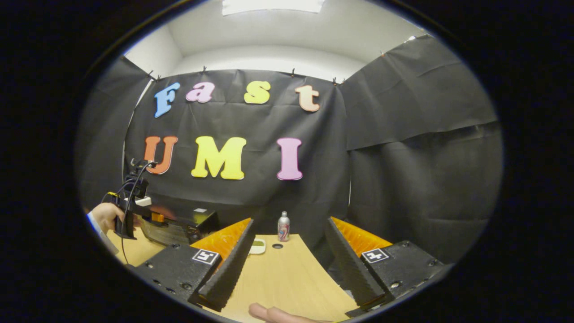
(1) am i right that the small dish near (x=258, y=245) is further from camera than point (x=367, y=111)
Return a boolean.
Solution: False
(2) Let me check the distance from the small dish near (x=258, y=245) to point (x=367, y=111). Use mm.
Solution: About 1119 millimeters, straight-line.
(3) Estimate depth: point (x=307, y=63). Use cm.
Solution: Close to 145.2 centimeters.
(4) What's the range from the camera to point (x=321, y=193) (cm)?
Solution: Looks like 97.4 centimeters.
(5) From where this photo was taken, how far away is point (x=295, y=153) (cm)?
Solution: Roughly 95.9 centimeters from the viewpoint.
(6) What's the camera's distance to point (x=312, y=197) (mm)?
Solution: Approximately 962 millimeters.
